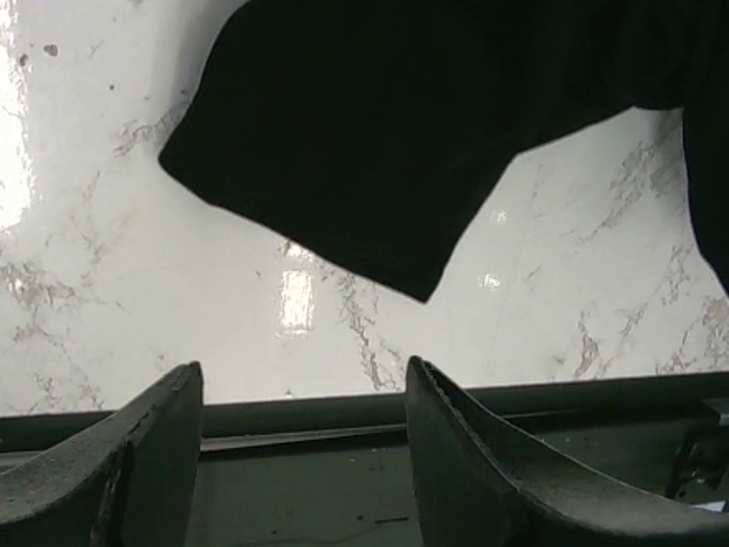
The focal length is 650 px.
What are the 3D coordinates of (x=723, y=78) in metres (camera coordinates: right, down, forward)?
(0.165, -0.090, 0.315)

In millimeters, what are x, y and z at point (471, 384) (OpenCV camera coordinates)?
(66, 70, 411)

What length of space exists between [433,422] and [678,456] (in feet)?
1.501

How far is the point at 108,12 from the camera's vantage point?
260mm

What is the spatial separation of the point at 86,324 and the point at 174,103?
4.66 inches

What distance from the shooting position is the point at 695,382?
1.578 feet

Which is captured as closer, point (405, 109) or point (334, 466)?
point (405, 109)

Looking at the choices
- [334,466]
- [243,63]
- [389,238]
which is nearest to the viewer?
[243,63]

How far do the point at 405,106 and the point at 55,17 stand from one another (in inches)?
5.82

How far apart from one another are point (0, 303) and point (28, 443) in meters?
0.086

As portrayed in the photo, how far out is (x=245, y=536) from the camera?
15.71 inches

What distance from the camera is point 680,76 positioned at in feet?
1.051

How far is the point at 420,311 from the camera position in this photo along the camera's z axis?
1.225 ft

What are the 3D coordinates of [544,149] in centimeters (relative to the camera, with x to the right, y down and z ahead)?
(9.5, -6.5, 35.5)

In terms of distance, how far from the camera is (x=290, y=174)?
296mm

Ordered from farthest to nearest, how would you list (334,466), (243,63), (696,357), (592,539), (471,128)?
(696,357), (334,466), (471,128), (243,63), (592,539)

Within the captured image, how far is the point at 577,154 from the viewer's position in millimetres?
362

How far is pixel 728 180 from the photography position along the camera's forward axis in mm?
339

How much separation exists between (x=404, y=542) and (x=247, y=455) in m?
0.143

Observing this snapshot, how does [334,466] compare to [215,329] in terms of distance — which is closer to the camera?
[215,329]

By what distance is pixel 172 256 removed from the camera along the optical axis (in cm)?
31.2

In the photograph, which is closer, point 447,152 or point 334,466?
point 447,152
